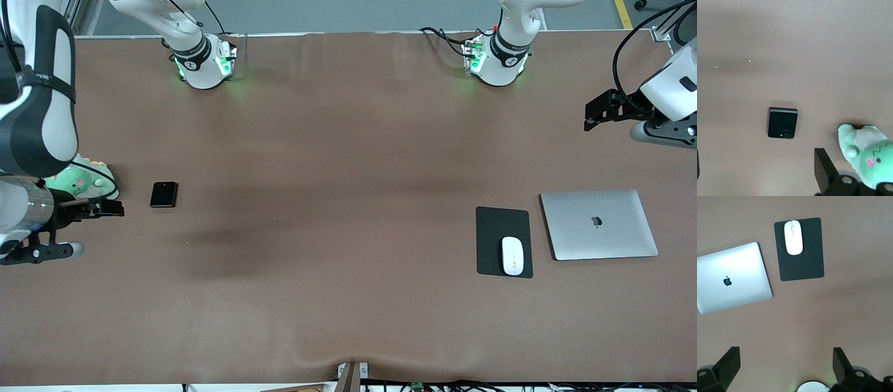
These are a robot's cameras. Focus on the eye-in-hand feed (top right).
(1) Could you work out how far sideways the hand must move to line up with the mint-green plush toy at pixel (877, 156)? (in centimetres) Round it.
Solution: Right by 22 cm
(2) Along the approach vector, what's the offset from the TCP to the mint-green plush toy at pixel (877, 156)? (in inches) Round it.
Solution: Around 8 in
